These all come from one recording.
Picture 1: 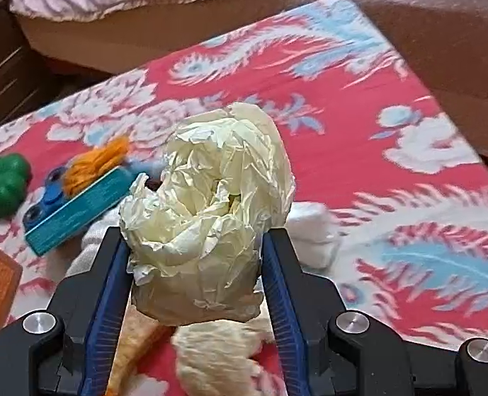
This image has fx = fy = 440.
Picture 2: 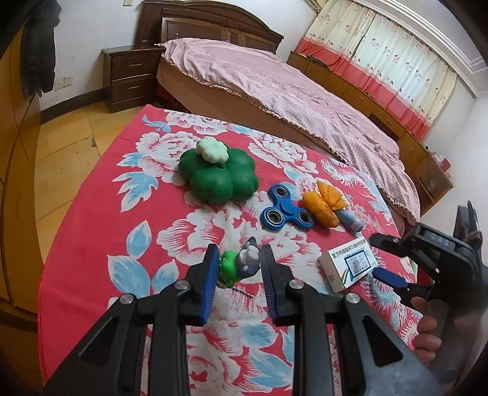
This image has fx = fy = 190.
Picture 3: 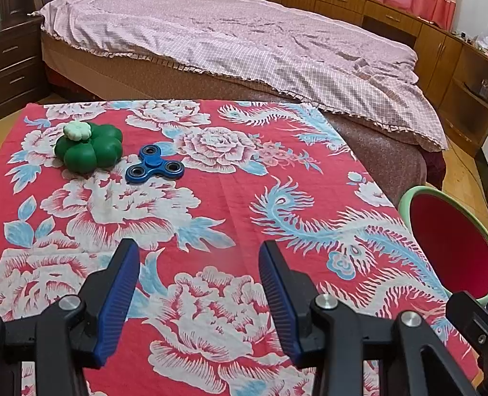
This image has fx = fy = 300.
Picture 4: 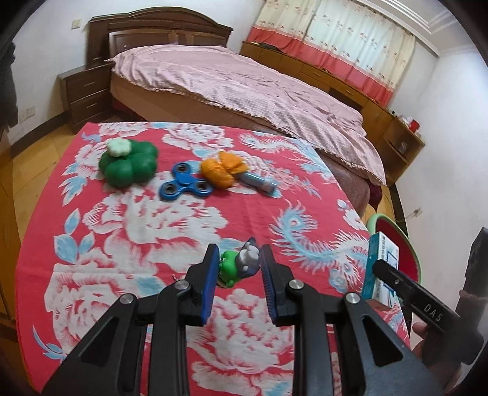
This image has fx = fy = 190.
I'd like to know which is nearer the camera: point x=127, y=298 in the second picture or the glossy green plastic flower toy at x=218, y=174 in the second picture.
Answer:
point x=127, y=298 in the second picture
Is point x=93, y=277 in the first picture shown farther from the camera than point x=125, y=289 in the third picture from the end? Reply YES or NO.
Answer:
NO
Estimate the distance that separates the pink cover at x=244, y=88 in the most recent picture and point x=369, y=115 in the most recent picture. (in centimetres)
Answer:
237.4 cm
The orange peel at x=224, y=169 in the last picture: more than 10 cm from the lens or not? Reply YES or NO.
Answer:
YES
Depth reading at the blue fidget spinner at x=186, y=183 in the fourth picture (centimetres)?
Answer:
24.2 cm
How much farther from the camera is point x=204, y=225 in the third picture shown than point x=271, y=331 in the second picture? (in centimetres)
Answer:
17.8 cm
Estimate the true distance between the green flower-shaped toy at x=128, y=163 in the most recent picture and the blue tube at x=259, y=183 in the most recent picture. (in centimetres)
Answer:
19.1 cm
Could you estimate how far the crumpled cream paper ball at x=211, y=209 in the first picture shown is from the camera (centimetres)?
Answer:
12.1 cm
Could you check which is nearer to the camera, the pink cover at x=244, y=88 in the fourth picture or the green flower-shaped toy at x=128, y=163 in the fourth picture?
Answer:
the green flower-shaped toy
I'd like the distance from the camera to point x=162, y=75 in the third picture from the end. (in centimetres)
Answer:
106.2 cm
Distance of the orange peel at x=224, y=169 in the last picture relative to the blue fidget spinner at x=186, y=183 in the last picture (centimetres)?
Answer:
6.1 cm
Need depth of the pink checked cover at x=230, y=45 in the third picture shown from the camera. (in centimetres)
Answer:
93.7 cm
